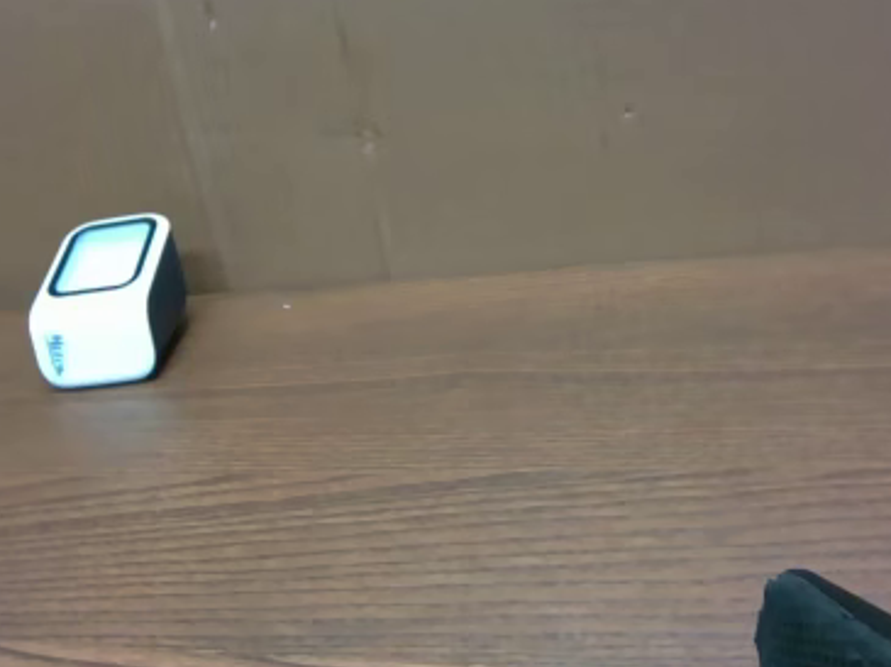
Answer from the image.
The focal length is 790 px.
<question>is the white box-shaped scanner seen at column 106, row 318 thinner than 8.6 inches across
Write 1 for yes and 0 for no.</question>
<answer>1</answer>
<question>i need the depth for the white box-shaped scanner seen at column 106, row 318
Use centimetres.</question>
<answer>54.9</answer>
